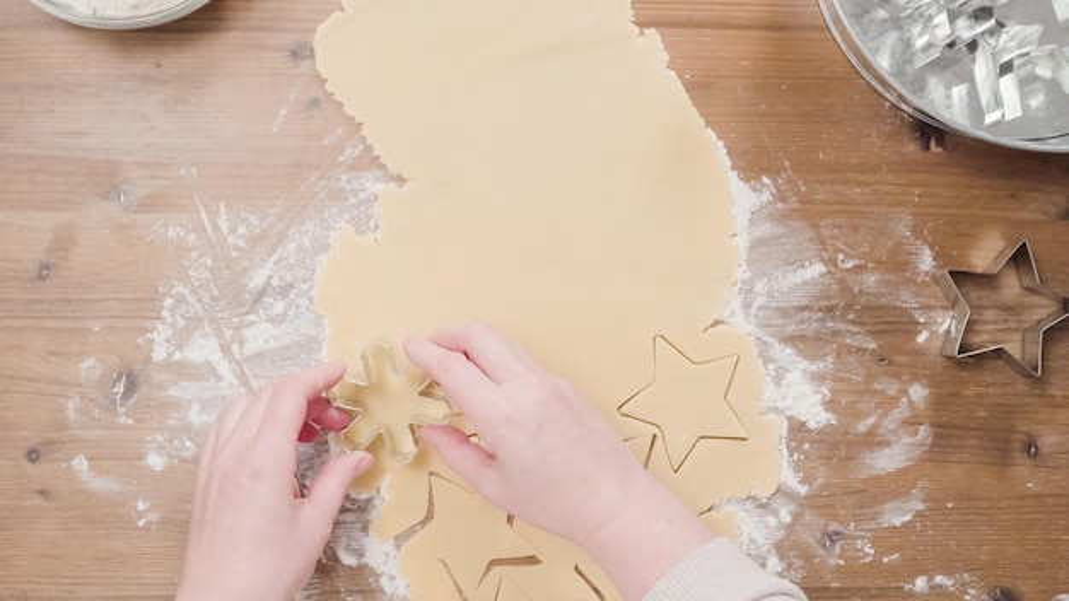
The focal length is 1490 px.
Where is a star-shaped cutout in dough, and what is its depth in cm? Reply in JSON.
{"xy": [687, 402], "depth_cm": 85.8}
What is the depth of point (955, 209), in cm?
88.6
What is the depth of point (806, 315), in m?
0.876
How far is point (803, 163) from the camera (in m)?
0.880
